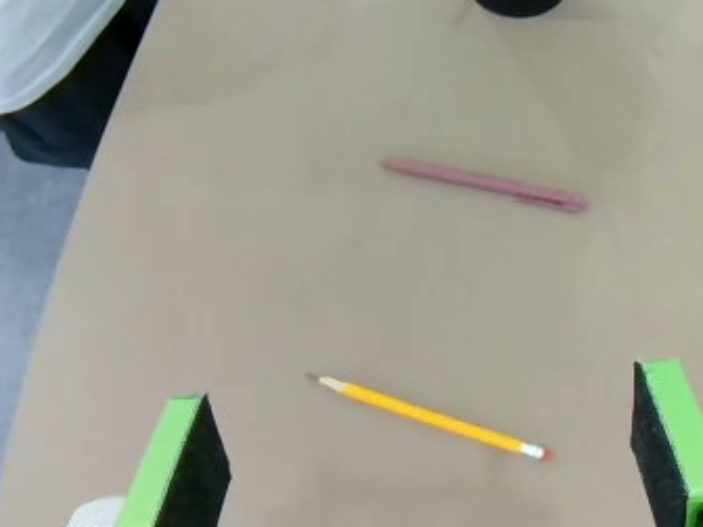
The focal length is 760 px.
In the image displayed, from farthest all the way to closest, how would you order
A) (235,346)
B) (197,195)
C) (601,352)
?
(197,195) > (235,346) > (601,352)

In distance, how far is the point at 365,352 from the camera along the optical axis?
490 millimetres

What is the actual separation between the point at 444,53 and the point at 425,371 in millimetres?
232

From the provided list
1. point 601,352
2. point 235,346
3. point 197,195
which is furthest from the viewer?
point 197,195

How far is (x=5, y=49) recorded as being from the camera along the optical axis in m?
0.678

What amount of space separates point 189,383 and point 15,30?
40.9cm

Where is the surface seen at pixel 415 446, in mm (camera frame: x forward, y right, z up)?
(468, 39, -115)

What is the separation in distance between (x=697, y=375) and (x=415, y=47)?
0.307 meters

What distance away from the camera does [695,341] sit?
452 millimetres

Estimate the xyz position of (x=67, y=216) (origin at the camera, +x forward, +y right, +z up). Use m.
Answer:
(1.653, -0.648, 0.097)

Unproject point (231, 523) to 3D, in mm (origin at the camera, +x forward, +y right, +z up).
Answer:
(473, -80, -170)

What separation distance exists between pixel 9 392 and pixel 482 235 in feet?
4.565

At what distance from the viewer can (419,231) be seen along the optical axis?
505 mm

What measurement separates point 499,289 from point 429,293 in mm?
45

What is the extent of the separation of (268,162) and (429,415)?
212mm

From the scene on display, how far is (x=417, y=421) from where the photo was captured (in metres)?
0.472

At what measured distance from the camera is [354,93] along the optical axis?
0.542 m

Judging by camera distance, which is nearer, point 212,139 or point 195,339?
point 195,339

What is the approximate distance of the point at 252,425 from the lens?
1.604ft

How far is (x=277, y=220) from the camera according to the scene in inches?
20.66

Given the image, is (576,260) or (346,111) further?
(346,111)

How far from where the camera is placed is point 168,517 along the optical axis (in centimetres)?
11.8

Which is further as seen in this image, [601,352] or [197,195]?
[197,195]
